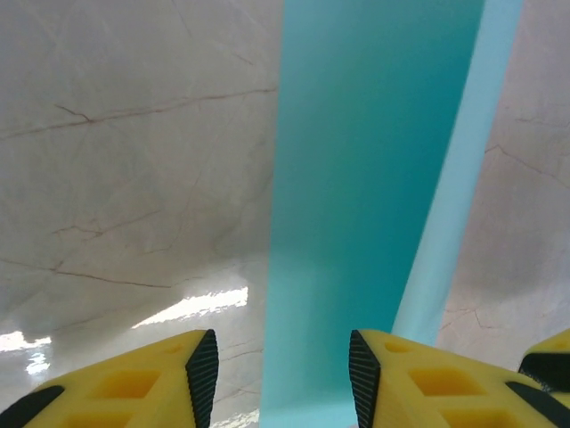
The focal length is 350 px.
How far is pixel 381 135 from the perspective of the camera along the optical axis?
0.130m

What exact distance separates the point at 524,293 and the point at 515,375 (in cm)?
17.7

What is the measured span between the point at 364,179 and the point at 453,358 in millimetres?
73

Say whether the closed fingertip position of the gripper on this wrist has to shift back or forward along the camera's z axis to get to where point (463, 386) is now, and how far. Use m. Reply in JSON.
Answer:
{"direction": "back", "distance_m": 0.028}

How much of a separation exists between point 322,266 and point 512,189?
0.387 ft

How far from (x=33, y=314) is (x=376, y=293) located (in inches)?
4.74

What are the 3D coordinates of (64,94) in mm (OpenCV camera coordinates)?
(-52, -29, 83)

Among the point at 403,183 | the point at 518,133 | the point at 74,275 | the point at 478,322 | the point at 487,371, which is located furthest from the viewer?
the point at 478,322

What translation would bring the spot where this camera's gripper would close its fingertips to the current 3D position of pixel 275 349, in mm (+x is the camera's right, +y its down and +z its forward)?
(-2, 15, 37)

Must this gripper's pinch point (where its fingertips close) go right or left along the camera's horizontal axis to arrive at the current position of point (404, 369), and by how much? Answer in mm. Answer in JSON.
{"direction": "right", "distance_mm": 24}

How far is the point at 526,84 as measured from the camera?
0.537ft

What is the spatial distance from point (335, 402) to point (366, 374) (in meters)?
0.087

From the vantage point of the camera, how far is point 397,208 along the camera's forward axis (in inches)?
5.61

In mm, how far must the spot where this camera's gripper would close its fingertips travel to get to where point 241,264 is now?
32

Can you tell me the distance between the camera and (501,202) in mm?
176

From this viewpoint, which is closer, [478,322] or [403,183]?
[403,183]

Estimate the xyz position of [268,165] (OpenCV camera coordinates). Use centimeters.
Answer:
(-0.4, -1.6, 11.2)

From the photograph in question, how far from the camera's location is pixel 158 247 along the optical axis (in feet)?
0.333

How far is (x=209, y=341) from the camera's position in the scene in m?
0.086

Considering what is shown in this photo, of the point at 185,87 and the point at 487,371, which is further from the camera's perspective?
the point at 185,87

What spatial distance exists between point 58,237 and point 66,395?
0.043m

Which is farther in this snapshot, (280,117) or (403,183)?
(403,183)

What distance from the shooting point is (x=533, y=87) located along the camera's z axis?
0.546 feet

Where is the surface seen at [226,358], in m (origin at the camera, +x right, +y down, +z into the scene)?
(-0.018, 0.050, 0.121)

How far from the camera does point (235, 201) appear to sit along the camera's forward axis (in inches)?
4.31

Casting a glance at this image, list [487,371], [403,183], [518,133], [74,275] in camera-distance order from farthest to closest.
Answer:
[518,133] > [403,183] > [74,275] > [487,371]

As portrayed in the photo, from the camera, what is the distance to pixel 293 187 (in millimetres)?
118
